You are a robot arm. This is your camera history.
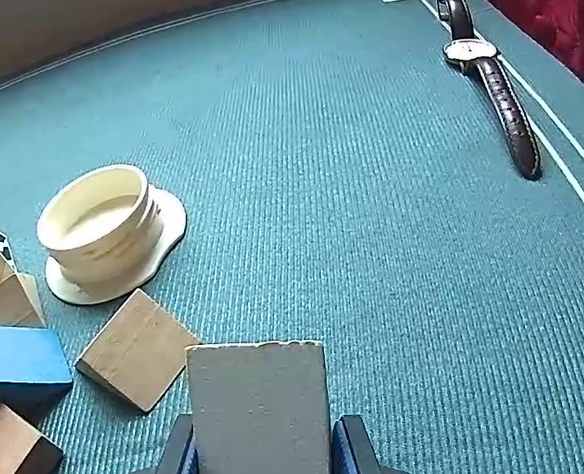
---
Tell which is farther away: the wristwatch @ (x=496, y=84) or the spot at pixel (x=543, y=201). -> wristwatch @ (x=496, y=84)
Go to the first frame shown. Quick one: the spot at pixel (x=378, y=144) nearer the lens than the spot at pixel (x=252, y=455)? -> no
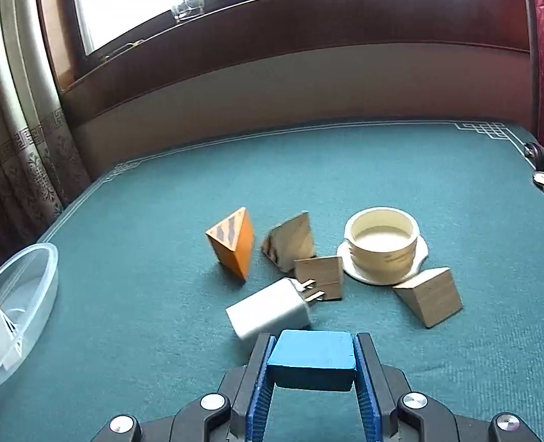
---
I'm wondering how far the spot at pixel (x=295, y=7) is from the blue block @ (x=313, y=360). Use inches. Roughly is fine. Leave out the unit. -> 20
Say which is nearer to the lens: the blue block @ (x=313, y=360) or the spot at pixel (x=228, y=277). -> blue block @ (x=313, y=360)
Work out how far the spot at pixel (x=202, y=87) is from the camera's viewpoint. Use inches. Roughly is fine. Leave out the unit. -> 22
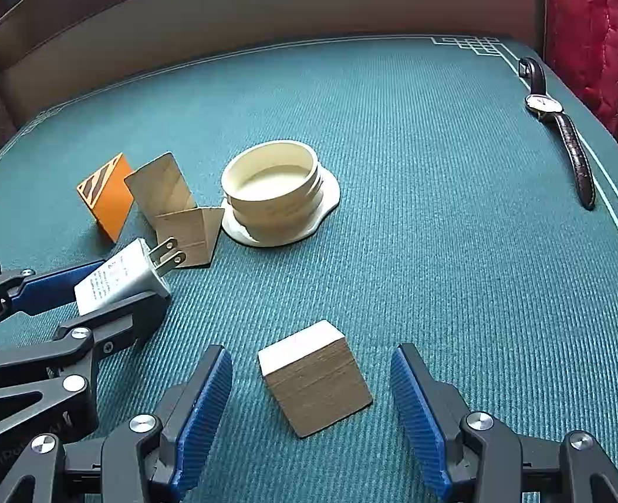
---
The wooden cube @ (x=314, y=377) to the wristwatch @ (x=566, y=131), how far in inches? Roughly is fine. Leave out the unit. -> 8
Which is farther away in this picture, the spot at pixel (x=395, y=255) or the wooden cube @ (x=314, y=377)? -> spot at pixel (x=395, y=255)
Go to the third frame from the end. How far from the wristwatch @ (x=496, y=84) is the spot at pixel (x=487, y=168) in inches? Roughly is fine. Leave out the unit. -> 2
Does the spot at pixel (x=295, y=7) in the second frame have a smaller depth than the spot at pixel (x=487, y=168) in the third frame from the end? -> no
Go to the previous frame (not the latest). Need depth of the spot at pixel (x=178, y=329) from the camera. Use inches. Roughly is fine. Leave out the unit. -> 8
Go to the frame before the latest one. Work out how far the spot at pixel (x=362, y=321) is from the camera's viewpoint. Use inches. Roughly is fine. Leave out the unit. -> 7
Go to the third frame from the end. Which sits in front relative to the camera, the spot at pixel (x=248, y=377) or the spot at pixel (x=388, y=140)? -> spot at pixel (x=248, y=377)
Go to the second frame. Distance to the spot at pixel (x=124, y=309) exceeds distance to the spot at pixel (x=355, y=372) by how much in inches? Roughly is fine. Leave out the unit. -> 6
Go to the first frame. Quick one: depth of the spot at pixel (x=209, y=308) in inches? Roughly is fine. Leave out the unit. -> 6
